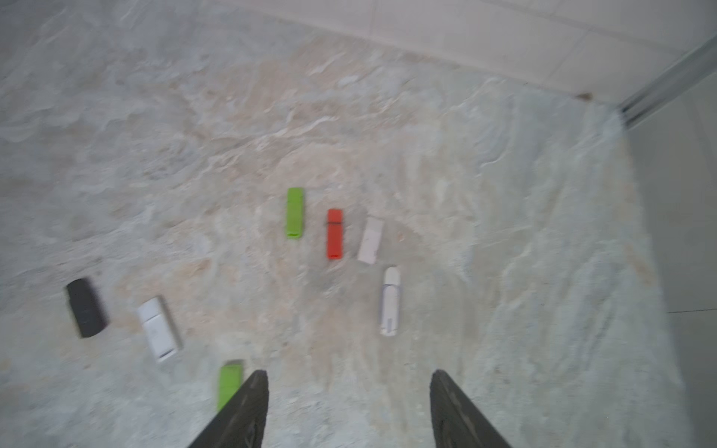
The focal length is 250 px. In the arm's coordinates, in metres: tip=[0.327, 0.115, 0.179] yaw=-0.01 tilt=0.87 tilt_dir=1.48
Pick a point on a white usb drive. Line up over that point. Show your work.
White usb drive: pixel (389, 300)
Where the gripper would land: (333, 362)
Error right in the image ≈ 0.057 m
Error up in the image ≈ 0.057 m
Image right, in the arm's axes = (cos(yaw), sin(yaw)) = (cos(-0.01), sin(-0.01)) = (1.000, -0.010)
Image up, in the arm's axes = (-sin(yaw), cos(yaw)) = (0.010, 1.000)
Move = error right · image right + error up · image up = 0.057 · (1.000, -0.010) + 0.057 · (0.010, 1.000) = (0.058, 0.056) m
Goal = tip + move = (0.327, 0.115) + (0.058, 0.056) = (0.385, 0.171) m
Distance to move = √(0.058² + 0.056²) = 0.081 m
Lined up already (within 0.02 m)? 0.081 ≥ 0.02, so no
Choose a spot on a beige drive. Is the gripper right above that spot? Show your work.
Beige drive: pixel (370, 239)
Where the gripper would land: (333, 362)
Error right in the image ≈ 0.039 m
Error up in the image ≈ 0.119 m
Image right, in the arm's axes = (cos(yaw), sin(yaw)) = (cos(-0.01), sin(-0.01)) = (1.000, -0.010)
Image up, in the arm's axes = (-sin(yaw), cos(yaw)) = (0.010, 1.000)
Move = error right · image right + error up · image up = 0.039 · (1.000, -0.010) + 0.119 · (0.010, 1.000) = (0.040, 0.119) m
Goal = tip + move = (0.327, 0.115) + (0.040, 0.119) = (0.367, 0.234) m
Distance to move = √(0.040² + 0.119²) = 0.126 m
Lined up (within 0.02 m)? 0.126 ≥ 0.02, so no
